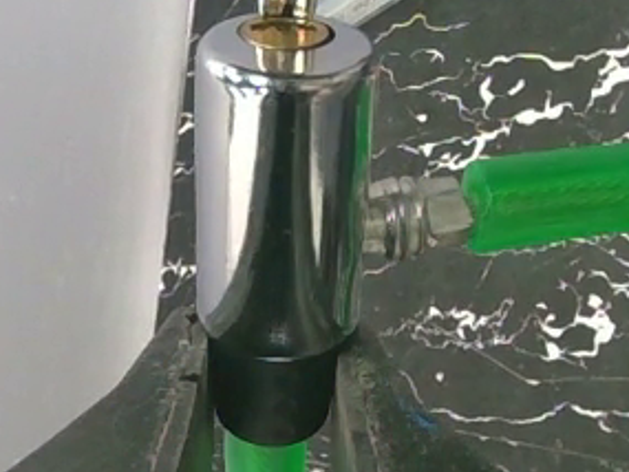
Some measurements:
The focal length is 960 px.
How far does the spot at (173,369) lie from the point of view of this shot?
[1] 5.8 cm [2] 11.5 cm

[2]

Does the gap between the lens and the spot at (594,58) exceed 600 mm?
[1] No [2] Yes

[1]

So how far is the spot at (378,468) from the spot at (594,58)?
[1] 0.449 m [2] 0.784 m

[1]

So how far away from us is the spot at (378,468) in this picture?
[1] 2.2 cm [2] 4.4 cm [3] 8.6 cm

[3]

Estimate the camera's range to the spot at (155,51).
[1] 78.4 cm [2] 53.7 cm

[1]

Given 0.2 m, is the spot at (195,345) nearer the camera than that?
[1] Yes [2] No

[1]

